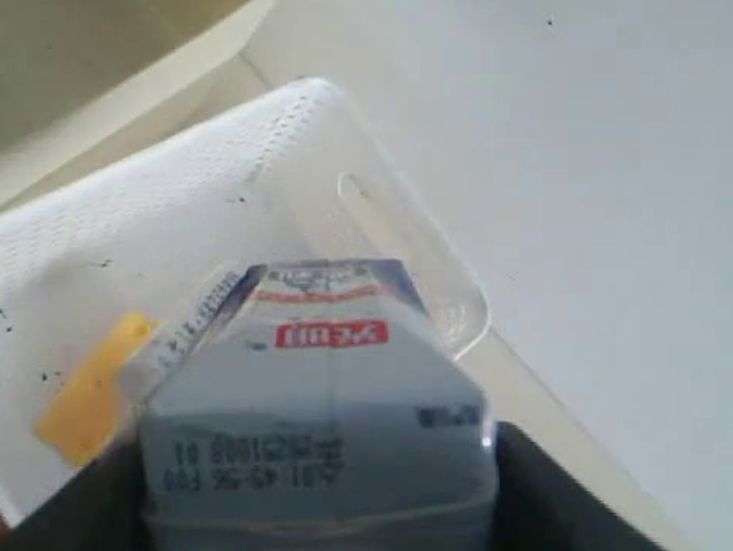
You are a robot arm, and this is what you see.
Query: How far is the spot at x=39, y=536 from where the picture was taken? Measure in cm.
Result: 8.0
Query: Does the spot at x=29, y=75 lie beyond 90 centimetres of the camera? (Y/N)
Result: N
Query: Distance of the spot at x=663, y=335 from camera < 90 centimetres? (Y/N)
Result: Y
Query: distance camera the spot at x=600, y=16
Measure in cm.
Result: 30.6
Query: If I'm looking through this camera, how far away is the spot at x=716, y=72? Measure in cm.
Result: 29.3
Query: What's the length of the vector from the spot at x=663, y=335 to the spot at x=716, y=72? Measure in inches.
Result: 5.7
